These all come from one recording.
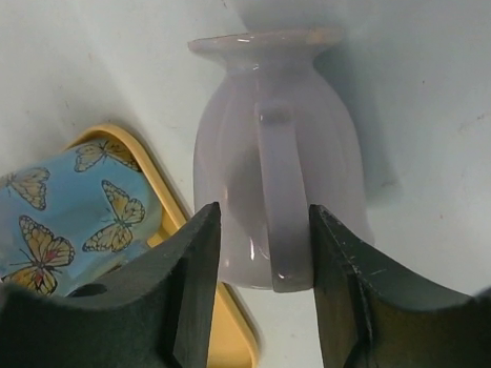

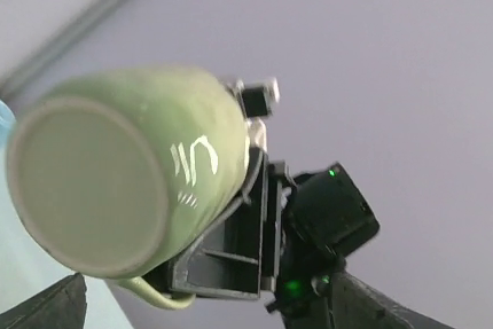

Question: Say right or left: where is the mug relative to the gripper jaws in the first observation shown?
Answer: left

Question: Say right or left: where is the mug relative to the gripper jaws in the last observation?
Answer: left

